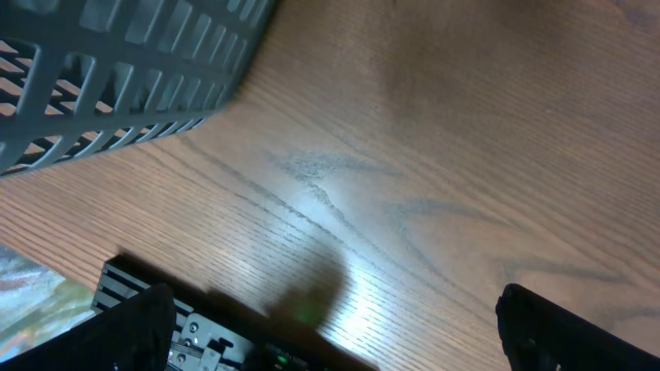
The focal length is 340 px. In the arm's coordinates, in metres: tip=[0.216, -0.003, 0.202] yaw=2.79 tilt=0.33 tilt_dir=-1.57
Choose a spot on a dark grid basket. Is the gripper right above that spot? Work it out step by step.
Dark grid basket: at (122, 68)
Where the gripper would land: (358, 187)
Gap right in the image: about -0.104 m
Gap up in the image: about 0.077 m
Image right, in the arm's axes = (cos(yaw), sin(yaw)) = (cos(2.79), sin(2.79)) = (-0.939, 0.344)
Image up, in the arm's axes = (-sin(yaw), cos(yaw)) = (-0.344, -0.939)
Move = gap right * image right + gap up * image up = -0.104 * (-0.939, 0.344) + 0.077 * (-0.344, -0.939) = (0.071, -0.108) m
Target = tip + move = (0.216, -0.003) + (0.071, -0.108) = (0.287, -0.111) m
Distance to move = sqrt(0.071^2 + (-0.108)^2) = 0.129 m
Lined up (within 0.02 m)? 0.129 >= 0.02, so no
